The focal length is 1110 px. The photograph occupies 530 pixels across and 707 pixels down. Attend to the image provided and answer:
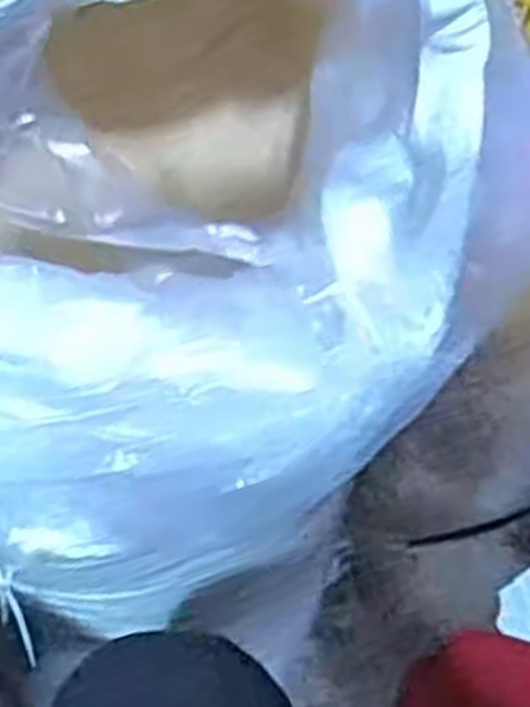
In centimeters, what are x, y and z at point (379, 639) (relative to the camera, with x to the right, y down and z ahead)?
(9.5, 24.0, 96.0)

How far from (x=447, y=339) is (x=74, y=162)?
0.179 meters

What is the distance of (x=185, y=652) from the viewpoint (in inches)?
23.94

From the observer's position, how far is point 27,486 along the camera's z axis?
1.542ft

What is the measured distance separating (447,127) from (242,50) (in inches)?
6.32

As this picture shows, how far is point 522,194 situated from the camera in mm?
691

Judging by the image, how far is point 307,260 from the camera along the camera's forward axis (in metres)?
0.487

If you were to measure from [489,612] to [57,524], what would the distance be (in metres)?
0.593

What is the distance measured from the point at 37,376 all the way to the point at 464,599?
2.046ft

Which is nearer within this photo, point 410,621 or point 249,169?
point 249,169

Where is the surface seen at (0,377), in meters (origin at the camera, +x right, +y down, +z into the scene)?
(-0.110, 0.010, 0.456)

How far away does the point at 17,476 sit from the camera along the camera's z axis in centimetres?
46.7

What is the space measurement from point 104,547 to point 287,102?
11.59 inches

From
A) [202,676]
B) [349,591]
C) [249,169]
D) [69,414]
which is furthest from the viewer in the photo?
[349,591]

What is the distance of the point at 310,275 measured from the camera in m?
0.482

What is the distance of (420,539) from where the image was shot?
967mm

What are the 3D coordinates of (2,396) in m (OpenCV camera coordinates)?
(-0.109, 0.018, 0.455)

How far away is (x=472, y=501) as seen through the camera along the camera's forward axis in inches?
38.21

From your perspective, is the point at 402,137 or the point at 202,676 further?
the point at 202,676

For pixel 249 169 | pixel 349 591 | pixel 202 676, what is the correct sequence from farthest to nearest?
pixel 349 591 → pixel 249 169 → pixel 202 676

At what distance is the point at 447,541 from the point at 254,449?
54.6 centimetres

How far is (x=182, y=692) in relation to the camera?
0.598 meters

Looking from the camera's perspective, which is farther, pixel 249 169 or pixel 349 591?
pixel 349 591
